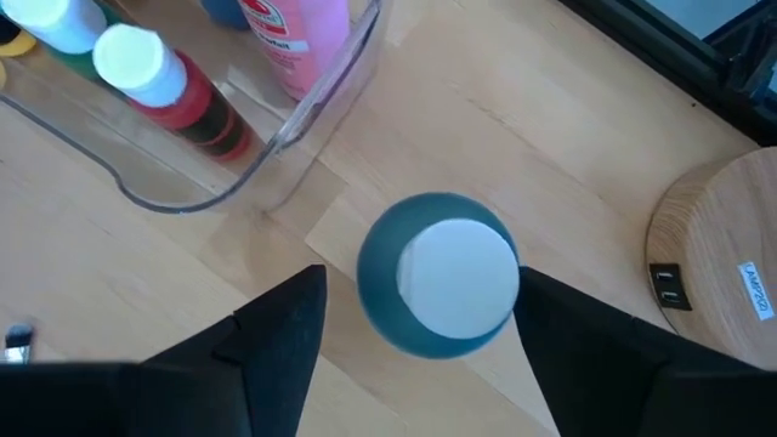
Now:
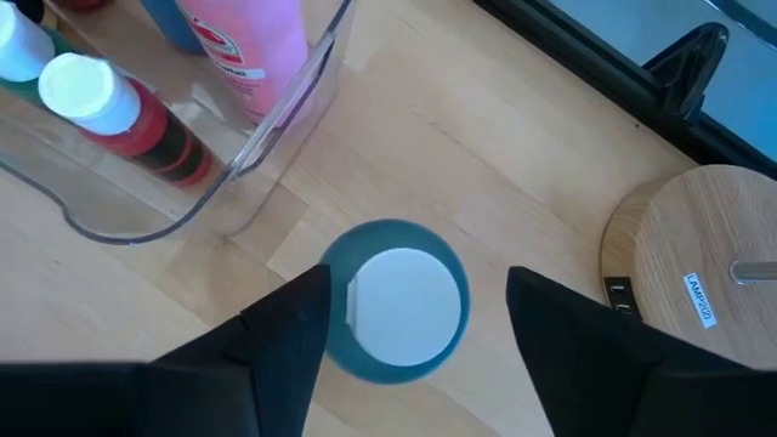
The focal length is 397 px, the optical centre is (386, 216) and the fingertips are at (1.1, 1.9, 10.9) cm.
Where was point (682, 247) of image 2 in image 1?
[740, 234]
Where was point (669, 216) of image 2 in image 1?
[727, 202]
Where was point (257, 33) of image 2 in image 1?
[303, 4]
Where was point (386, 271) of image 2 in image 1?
[442, 243]
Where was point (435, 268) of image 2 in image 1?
[491, 240]
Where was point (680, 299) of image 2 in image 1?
[734, 289]
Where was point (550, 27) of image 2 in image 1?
out of view
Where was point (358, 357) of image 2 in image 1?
[411, 328]
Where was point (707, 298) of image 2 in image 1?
[764, 288]
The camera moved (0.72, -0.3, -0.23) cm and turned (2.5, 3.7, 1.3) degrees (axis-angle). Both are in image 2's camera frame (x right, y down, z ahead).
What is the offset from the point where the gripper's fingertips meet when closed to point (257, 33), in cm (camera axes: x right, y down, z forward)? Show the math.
In image 1: (303, 4)
Lens distortion: small
With the camera's turn undone = (303, 4) rotated by (-2.5, -3.7, -1.3) degrees = (273, 25)
Shift in x = 273 - 257 = 16 px
Pixels from centre = 273 - 386 = -113 px
Depth = (focal length · move right - pixels from centre · move ahead) / shift = (397 · 0.72 - (-113) · (-0.23)) / 16 = (285.84 - 25.99) / 16 = 259.85 / 16 = 16.2 cm
Right of the camera = (x - centre x) · depth / focal length = (257 - 386) · 16.2 / 397 = -5.3 cm
Down from the camera = (y - centre y) · depth / focal length = (33 - 216) · 16.2 / 397 = -7.5 cm
From the fingertips = (right, down, depth) - fingertips = (-5.3, -7.5, 16.2) - (1.1, 1.9, 10.9) = (-6.4, -9.4, 5.3) cm
Would the fingertips close on that exact spot? no
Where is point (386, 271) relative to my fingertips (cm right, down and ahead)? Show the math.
In image 1: (442, 243)
Lens distortion: small
With the camera's turn undone = (442, 243) rotated by (-2.5, -3.7, -1.3) degrees = (417, 259)
Shift in x = 417 - 386 = 31 px
Pixels from centre = 417 - 386 = 31 px
Depth = (focal length · move right - pixels from centre · move ahead) / shift = (397 · 0.72 - 31 · (-0.23)) / 31 = (285.84 - (-7.13)) / 31 = 292.97 / 31 = 9.5 cm
Right of the camera = (x - centre x) · depth / focal length = (386 - 386) · 9.5 / 397 = 0.0 cm
Down from the camera = (y - centre y) · depth / focal length = (271 - 216) · 9.5 / 397 = 1.3 cm
From the fingertips = (right, down, depth) - fingertips = (0.0, 1.3, 9.5) - (1.1, 1.9, 10.9) = (-1.1, -0.6, -1.4) cm
Would the fingertips close on that exact spot? maybe
